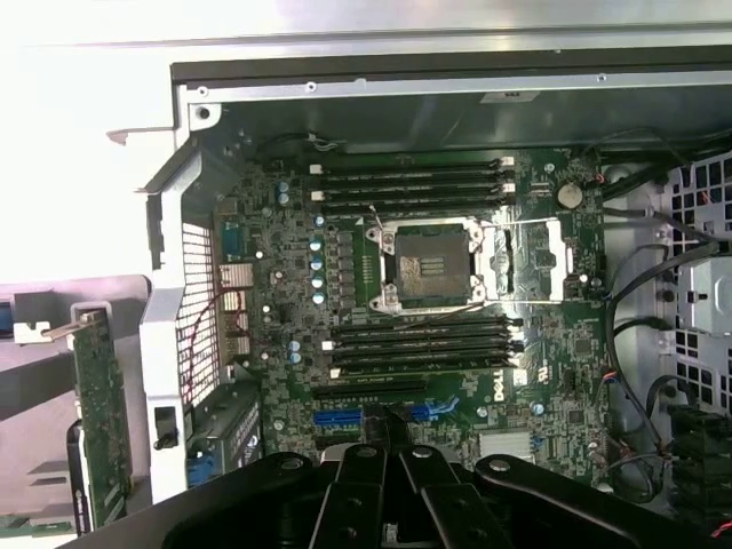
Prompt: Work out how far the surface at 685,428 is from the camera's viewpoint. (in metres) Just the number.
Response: 0.318

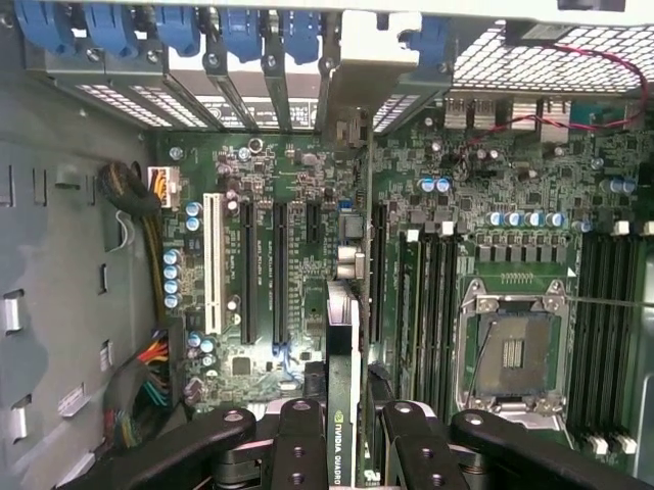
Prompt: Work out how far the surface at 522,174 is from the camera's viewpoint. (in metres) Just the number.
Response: 0.258

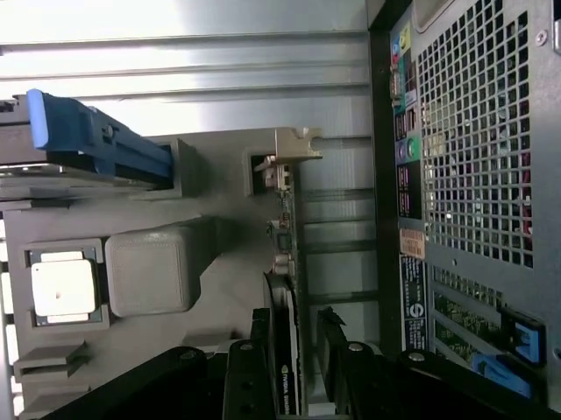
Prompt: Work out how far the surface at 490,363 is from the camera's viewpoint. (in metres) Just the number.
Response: 0.142

